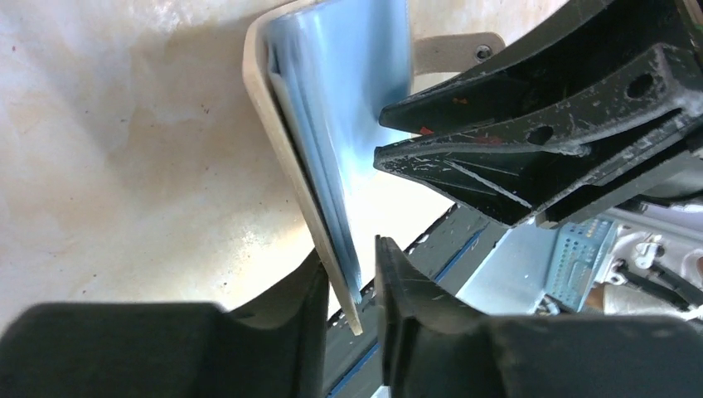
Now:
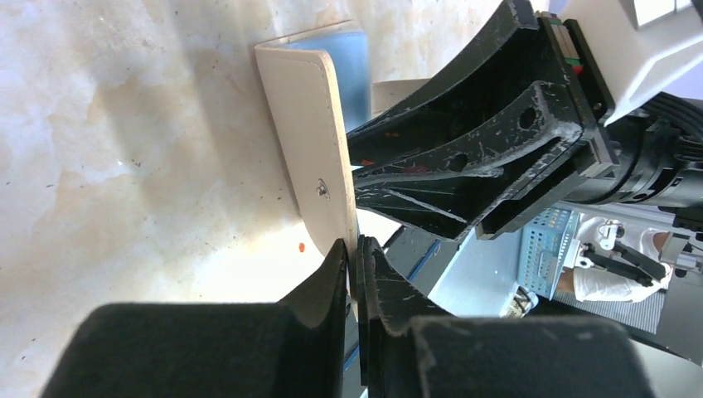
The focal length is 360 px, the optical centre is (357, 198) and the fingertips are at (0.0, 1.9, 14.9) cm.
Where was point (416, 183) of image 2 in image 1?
[482, 157]
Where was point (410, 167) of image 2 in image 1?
[482, 137]
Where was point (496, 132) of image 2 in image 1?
[593, 103]
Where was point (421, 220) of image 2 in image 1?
[477, 202]
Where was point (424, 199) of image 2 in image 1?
[487, 176]
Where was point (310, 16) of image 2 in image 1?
out of view
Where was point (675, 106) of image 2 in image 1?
out of view
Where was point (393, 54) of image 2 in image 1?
[459, 30]
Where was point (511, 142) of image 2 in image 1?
[613, 113]
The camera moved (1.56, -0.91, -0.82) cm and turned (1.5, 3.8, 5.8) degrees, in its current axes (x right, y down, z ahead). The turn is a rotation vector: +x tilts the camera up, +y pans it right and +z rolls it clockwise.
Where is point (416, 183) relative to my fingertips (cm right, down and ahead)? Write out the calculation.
Same point in image 1: (482, 157)
Lens distortion: small
Without the rotation = (482, 157) rotated by (-1.5, -3.8, -5.8) degrees = (451, 156)
Shift in x = 451 - 416 = 35 px
Pixels from centre = 451 - 357 = 94 px
Depth = (focal length * move right - pixels from centre * move ahead) / shift = (360 * 1.56 - 94 * (-0.82)) / 35 = (561.6 - (-77.08)) / 35 = 638.68 / 35 = 18.2 cm
Right of the camera = (x - centre x) * depth / focal length = (416 - 357) * 18.2 / 360 = 3.0 cm
Down from the camera = (y - centre y) * depth / focal length = (183 - 198) * 18.2 / 360 = -0.8 cm
Offset = (right, down, depth) - fingertips = (3.0, -0.8, 18.2) - (0.0, 1.9, 14.9) = (3.0, -2.7, 3.3) cm
Between the fingers? no
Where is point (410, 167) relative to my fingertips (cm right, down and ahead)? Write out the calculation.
Same point in image 1: (482, 137)
Lens distortion: small
Without the rotation = (482, 137) rotated by (-1.5, -3.8, -5.8) degrees = (449, 137)
Shift in x = 449 - 410 = 39 px
Pixels from centre = 449 - 357 = 92 px
Depth = (focal length * move right - pixels from centre * move ahead) / shift = (360 * 1.56 - 92 * (-0.82)) / 39 = (561.6 - (-75.44)) / 39 = 637.04 / 39 = 16.3 cm
Right of the camera = (x - centre x) * depth / focal length = (410 - 357) * 16.3 / 360 = 2.4 cm
Down from the camera = (y - centre y) * depth / focal length = (167 - 198) * 16.3 / 360 = -1.4 cm
Offset = (right, down, depth) - fingertips = (2.4, -1.4, 16.3) - (0.0, 1.9, 14.9) = (2.4, -3.3, 1.4) cm
Between the fingers? no
